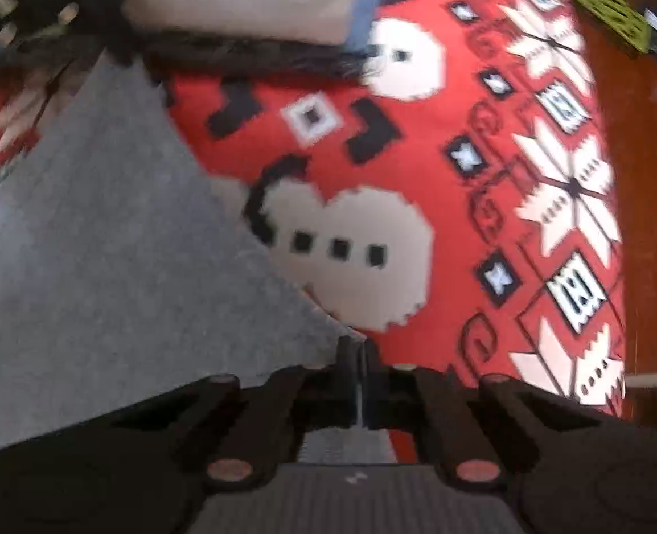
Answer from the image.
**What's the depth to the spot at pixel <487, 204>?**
Around 204 mm.

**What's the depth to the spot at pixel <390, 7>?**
Around 228 mm.

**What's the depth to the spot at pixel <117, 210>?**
Around 181 mm.

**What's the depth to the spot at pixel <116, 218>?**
Around 180 mm.

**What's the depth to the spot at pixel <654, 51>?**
Around 1008 mm.

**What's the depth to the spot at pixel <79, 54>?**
Around 199 mm.

